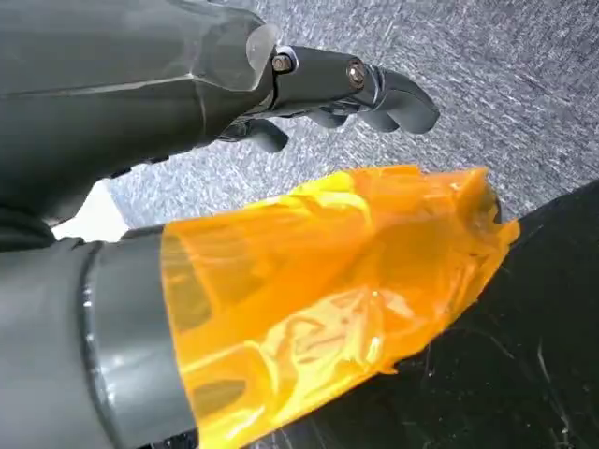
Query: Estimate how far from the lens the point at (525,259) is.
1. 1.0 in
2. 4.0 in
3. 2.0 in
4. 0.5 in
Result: 2
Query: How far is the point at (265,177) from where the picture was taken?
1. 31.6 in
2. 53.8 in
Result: 1
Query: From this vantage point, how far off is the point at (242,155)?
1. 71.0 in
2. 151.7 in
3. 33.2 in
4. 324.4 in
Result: 3
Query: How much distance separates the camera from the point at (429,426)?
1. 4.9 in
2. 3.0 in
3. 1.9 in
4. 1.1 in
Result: 2
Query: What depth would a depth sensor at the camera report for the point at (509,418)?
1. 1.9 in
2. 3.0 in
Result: 2
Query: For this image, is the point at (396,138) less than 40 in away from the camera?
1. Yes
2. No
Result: 1
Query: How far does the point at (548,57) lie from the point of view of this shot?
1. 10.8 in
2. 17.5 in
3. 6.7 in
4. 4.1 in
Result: 2
